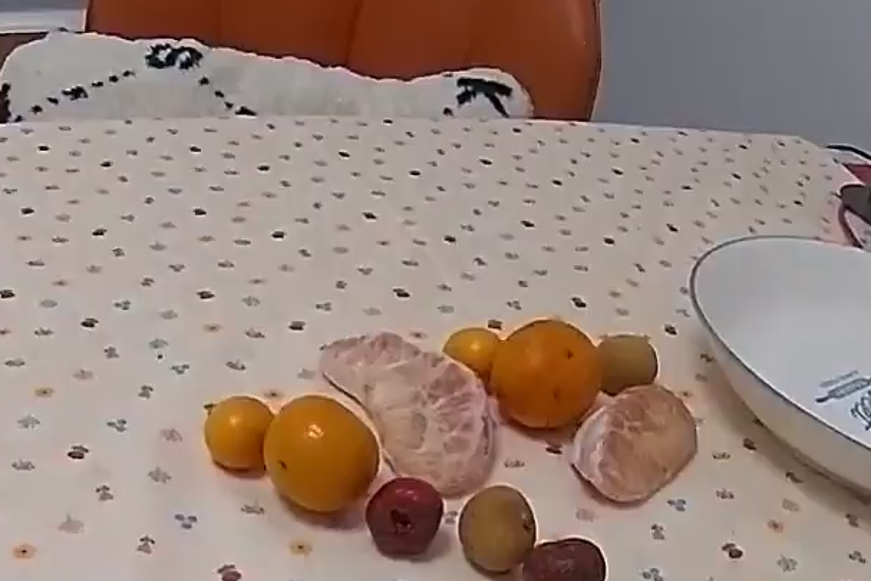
**With the origin at the brownish fruit seen at [409, 508] and x increasing to the left in the image, is the large orange seen at [544, 372]'s x coordinate negative or positive?**
negative

**With x set to the large orange seen at [544, 372]'s center column, would img[:, :x] contain the brownish fruit seen at [409, 508]'s center?**
yes

